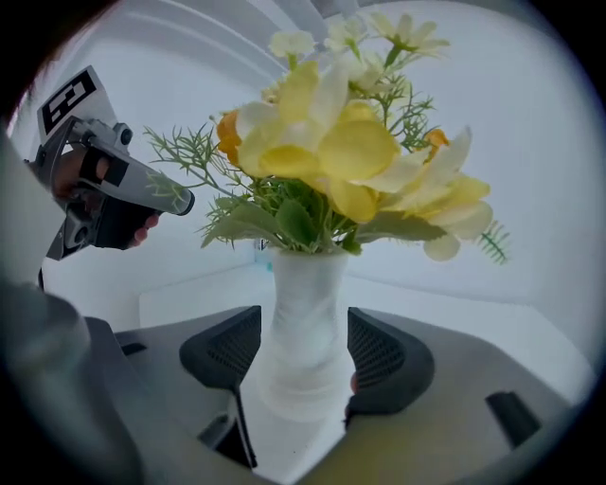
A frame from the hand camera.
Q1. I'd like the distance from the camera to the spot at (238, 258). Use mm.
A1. 561

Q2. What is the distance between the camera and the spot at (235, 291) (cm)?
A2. 38.9

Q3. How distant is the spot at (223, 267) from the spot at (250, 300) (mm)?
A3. 243

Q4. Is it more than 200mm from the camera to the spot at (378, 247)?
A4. yes

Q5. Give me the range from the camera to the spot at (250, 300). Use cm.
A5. 34.9

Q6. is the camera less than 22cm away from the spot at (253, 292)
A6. no

